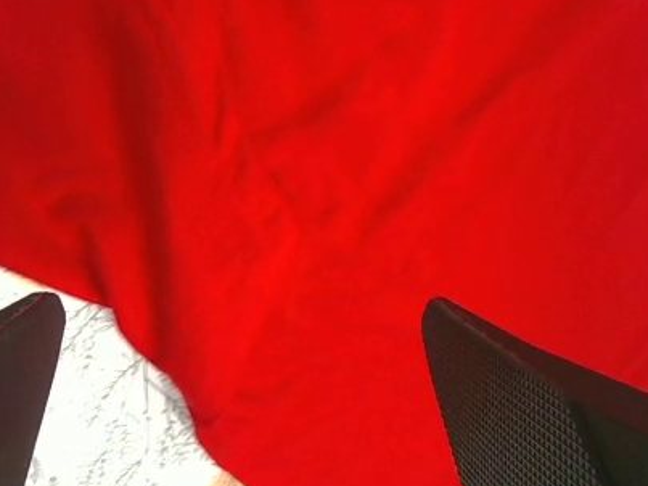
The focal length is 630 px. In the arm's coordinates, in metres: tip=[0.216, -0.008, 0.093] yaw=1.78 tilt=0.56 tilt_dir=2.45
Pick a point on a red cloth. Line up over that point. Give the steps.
Red cloth: pixel (272, 94)
Where the gripper would land: (140, 184)
Offset right in the image ≈ 0.049 m
Offset up in the image ≈ 0.023 m
Image right, in the arm's axes = (cos(yaw), sin(yaw)) = (cos(1.78), sin(1.78)) = (-0.208, 0.978)
Image up, in the arm's axes = (-sin(yaw), cos(yaw)) = (-0.978, -0.208)
Move = offset right × image right + offset up × image up = 0.049 × (-0.208, 0.978) + 0.023 × (-0.978, -0.208) = (-0.033, 0.043) m
Goal = tip + move = (0.216, -0.008) + (-0.033, 0.043) = (0.183, 0.035) m
Distance to move = √((-0.033)² + 0.043²) = 0.054 m
Lined up before the move (within 0.02 m)? 0.054 ≥ 0.02, so no
